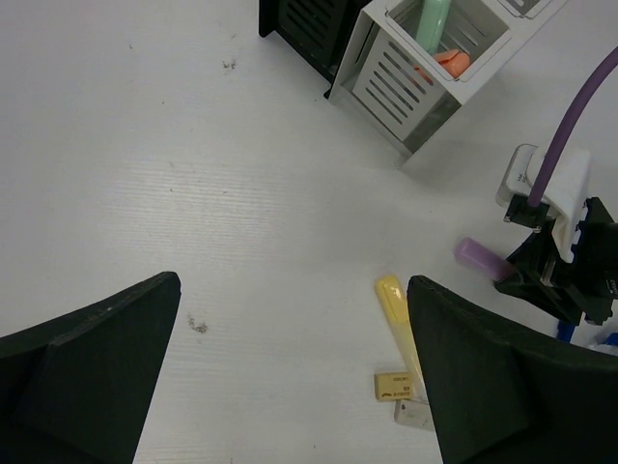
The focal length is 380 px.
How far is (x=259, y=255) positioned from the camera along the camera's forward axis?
1.181ft

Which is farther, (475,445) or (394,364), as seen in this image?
(394,364)

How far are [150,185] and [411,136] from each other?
0.861 ft

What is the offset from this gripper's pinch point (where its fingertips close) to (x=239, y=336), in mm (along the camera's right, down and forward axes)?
(-54, 73, 192)

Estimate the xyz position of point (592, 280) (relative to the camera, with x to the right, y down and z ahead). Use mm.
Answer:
(204, 31, 265)

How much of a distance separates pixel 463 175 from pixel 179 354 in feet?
1.114

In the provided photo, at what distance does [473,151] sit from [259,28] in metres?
0.270

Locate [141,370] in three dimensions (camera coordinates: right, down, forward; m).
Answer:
(-0.051, 0.042, 0.117)

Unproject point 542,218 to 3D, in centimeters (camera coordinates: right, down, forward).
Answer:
(15.3, -1.2, 24.1)

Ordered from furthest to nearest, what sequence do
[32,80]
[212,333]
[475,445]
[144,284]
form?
[32,80] > [212,333] > [144,284] > [475,445]

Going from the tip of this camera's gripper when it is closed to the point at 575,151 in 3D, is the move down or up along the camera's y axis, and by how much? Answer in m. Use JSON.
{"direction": "up", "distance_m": 0.072}

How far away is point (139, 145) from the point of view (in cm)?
36.9

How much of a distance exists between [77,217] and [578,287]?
1.372ft

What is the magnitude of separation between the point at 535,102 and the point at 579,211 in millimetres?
254

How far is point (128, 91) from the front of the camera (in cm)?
38.0

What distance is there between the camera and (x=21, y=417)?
0.069 meters

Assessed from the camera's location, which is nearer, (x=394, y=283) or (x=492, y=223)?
(x=394, y=283)

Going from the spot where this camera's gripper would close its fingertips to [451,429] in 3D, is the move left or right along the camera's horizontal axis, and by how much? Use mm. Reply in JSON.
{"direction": "right", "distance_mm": 46}

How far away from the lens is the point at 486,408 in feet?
0.276

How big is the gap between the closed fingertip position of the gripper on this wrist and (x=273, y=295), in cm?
20.9

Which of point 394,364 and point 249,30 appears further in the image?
point 249,30

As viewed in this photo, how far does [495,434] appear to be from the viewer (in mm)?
80

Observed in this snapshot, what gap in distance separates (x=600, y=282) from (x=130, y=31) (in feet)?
1.588

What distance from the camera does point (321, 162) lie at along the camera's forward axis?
1.280 ft

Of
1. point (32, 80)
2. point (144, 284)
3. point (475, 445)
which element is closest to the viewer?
point (475, 445)

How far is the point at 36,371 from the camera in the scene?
0.072 metres

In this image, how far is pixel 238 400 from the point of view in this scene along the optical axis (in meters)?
0.329
